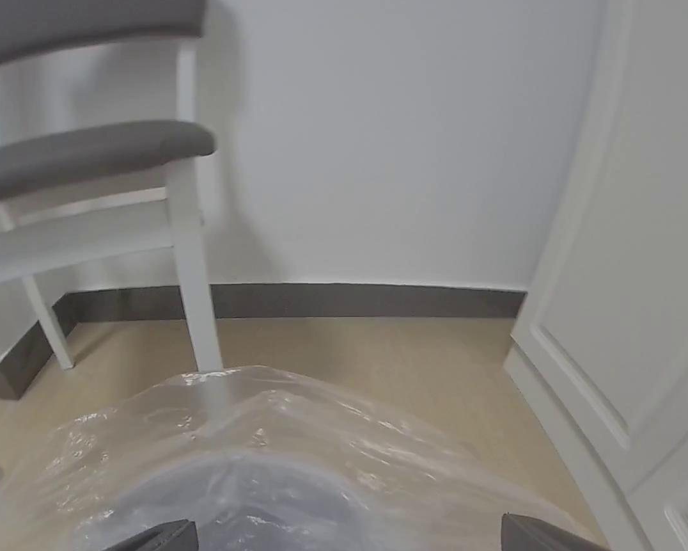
From the viewpoint of this photo, the surface at x=531, y=197 is 75.2 cm away.
From the viewpoint of this photo, the surface at x=440, y=427 is 53.0 cm away.
From the viewpoint of this photo, the surface at x=242, y=169 is 66.6 cm away.
From the viewpoint of this photo, the surface at x=556, y=268 is 54.5 cm away.
From the viewpoint of this photo, the surface at x=298, y=327 is 78.2 cm away.
From the viewpoint of this photo, the surface at x=158, y=95 is 56.8 cm away.
The surface at x=404, y=298 is at a depth of 84.3 cm.
